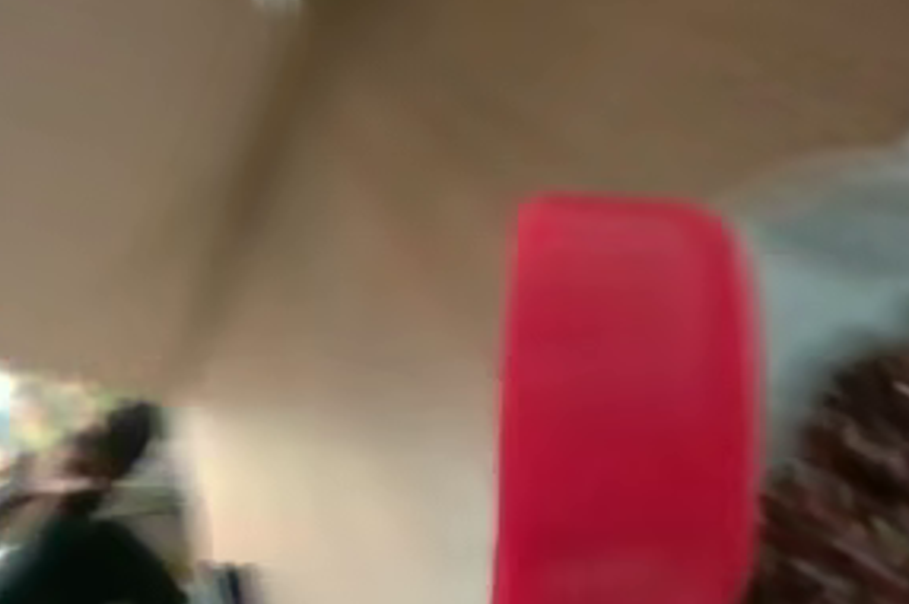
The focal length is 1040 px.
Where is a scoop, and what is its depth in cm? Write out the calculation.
Position in the image: (627, 424)
Edge pixels: (499, 461), (753, 478)
Size in the image = √((753 - 499)² + (478 - 461)²) = 255 px
True size ≈ 2.5 cm
Distance = focal length × true size / size in the image = 1040 × 2.5 / 255 = 10.2 cm
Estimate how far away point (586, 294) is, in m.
0.103
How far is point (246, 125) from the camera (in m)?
0.905
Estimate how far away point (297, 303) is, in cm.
69.7
